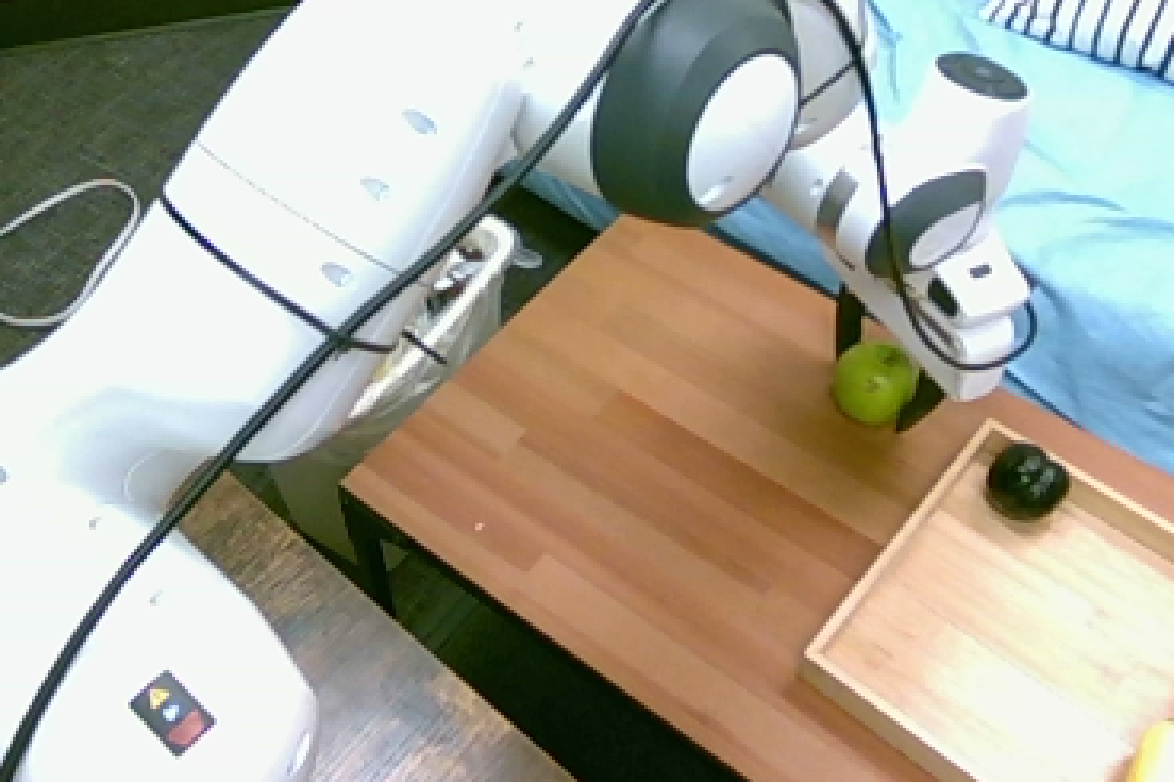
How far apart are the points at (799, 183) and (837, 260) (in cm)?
22.4
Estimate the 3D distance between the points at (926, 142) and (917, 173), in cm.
2.7
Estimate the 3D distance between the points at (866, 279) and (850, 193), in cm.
21.7
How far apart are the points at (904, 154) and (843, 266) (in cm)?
24.1
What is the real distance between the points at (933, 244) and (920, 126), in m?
0.082
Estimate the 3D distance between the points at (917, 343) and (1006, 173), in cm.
17.0
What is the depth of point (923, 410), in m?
1.070
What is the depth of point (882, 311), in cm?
105.8
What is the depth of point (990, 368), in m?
0.976
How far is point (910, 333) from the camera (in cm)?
102.9
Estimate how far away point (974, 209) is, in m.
0.879
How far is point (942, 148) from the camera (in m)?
0.866
